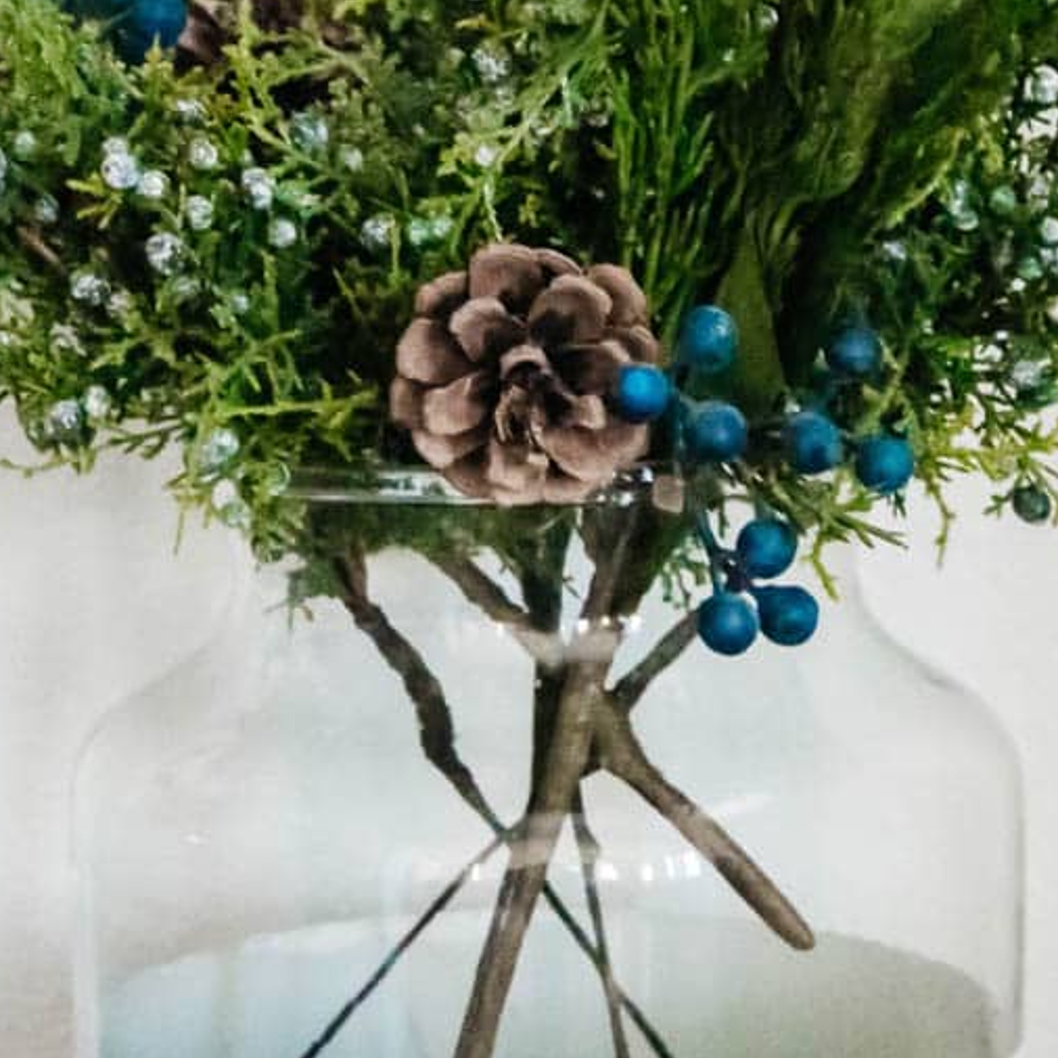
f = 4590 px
Does the pine cone @ 523,375 measure wider than 8.2 centimeters across? no
